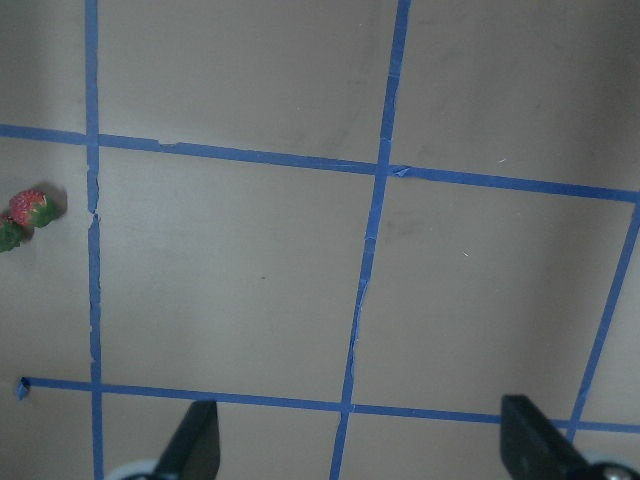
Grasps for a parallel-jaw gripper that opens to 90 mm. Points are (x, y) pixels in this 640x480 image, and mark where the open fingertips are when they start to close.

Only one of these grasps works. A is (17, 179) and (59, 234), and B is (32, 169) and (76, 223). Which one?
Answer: A

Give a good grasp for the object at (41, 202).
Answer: [[24, 177], [55, 235]]

